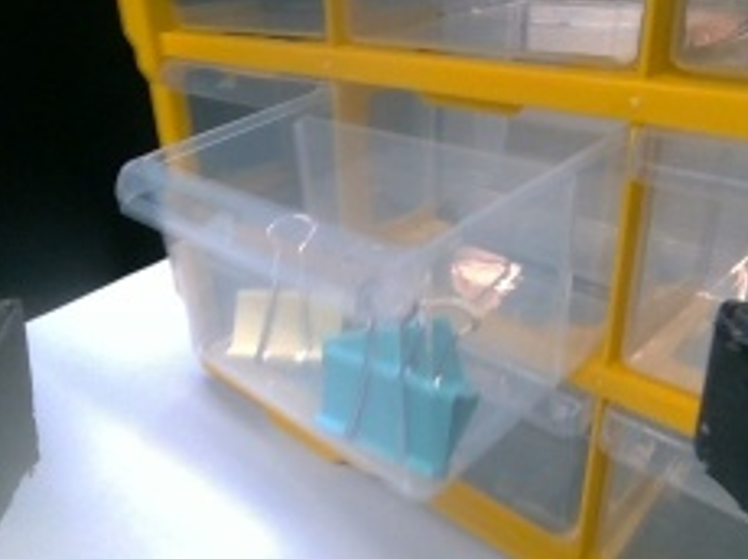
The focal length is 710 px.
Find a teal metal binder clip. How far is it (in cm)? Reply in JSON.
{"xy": [401, 401], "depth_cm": 18.7}
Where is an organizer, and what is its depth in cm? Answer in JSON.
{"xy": [434, 30], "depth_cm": 24.7}
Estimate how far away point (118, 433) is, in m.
0.42
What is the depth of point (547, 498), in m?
0.29
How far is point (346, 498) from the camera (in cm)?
35.3
